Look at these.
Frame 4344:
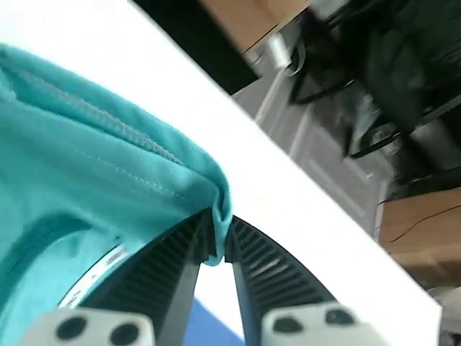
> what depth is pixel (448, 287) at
About 1.43 metres
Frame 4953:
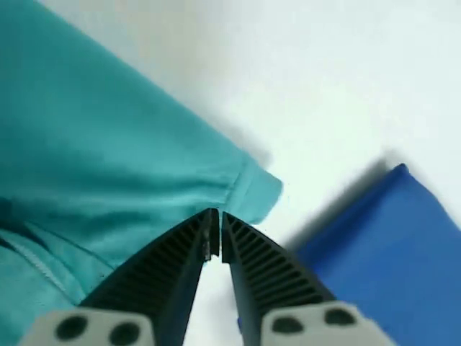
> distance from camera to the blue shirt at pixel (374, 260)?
About 0.18 metres
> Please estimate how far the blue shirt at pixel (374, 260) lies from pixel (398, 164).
About 0.05 metres
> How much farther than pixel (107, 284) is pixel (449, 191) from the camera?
About 0.10 metres
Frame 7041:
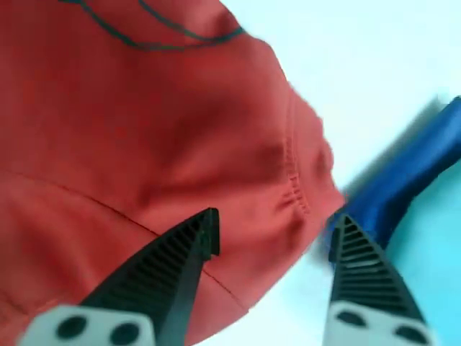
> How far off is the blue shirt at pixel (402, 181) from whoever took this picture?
About 0.19 metres
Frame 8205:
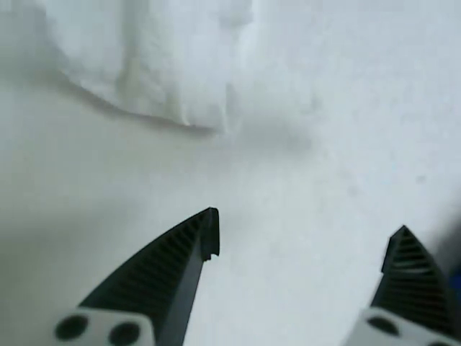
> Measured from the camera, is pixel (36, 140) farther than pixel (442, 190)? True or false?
False
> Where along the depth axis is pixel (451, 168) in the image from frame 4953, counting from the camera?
About 0.18 metres
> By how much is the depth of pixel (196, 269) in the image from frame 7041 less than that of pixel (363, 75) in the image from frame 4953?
0.05 metres
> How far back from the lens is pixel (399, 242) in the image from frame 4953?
About 0.18 metres
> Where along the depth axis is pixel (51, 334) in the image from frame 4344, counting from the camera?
About 0.07 metres
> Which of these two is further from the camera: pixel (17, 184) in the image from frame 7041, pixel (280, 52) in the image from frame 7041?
Pixel (280, 52) in the image from frame 7041
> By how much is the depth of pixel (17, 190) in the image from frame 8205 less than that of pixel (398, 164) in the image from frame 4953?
0.03 metres
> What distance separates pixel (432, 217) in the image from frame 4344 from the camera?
About 1.59 metres
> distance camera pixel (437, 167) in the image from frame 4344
About 2.02 metres
